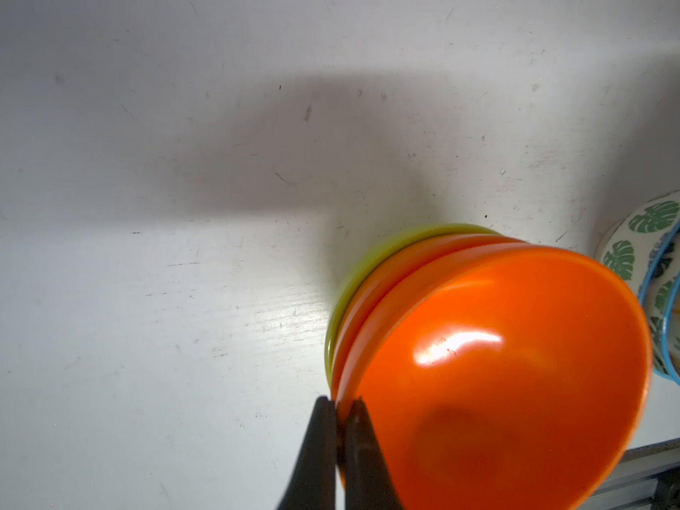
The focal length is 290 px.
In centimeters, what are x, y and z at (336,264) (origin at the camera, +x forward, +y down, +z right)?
(17.8, 0.6, -0.2)

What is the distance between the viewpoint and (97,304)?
163mm

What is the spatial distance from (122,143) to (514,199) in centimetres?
22.8

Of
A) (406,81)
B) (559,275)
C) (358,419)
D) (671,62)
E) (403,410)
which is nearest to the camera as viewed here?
(358,419)

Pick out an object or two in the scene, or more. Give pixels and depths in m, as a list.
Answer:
- leaf-patterned bowl (628, 241): 0.171 m

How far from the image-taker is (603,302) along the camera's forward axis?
0.100 metres

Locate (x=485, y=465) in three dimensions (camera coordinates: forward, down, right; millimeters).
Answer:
(124, 85, 63)

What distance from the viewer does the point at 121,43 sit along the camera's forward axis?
133mm

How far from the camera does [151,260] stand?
0.161 meters

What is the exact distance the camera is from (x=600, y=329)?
0.105 meters

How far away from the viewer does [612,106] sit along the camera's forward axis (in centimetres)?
17.8

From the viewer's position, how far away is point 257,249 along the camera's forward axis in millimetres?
168

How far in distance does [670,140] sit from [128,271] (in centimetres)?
35.5

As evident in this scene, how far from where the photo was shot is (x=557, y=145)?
179 millimetres

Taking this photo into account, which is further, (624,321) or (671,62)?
(671,62)

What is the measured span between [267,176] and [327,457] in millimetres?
129

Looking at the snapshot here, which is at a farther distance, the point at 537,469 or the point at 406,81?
the point at 406,81

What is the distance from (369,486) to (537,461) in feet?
0.326
